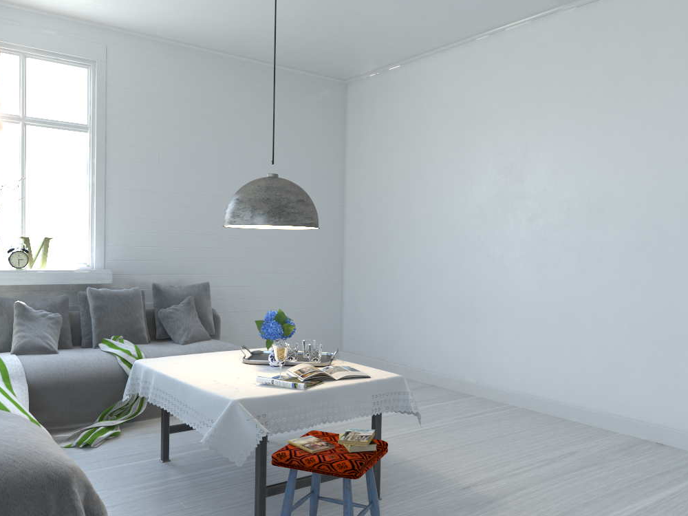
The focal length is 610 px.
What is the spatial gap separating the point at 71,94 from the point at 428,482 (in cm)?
498

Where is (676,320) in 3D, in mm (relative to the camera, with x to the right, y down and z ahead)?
(2555, 484, 4678)

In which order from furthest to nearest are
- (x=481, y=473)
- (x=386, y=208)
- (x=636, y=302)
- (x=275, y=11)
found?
(x=386, y=208), (x=636, y=302), (x=481, y=473), (x=275, y=11)

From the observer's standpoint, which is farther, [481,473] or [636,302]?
[636,302]

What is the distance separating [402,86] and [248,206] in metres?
4.21

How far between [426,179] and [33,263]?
411 centimetres

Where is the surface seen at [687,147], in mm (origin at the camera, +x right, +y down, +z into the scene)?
(2602, -835, 4633)

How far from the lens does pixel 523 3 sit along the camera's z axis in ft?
17.8

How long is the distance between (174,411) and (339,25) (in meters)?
4.20

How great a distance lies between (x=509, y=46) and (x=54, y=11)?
4.37m

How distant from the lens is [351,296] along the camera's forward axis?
7.90 metres

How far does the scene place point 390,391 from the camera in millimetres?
3551

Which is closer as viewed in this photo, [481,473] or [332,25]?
[481,473]

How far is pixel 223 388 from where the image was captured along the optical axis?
323cm

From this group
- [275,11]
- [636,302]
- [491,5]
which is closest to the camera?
[275,11]

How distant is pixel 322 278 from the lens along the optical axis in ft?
25.9

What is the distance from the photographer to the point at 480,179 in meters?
6.23

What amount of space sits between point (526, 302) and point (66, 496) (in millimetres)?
4321

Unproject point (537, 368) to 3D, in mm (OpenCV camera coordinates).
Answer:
(1802, 1028, 5659)

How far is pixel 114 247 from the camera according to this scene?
629 cm

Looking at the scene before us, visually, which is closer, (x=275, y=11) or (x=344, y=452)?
(x=344, y=452)

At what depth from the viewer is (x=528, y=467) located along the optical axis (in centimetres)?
414

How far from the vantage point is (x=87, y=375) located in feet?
15.9
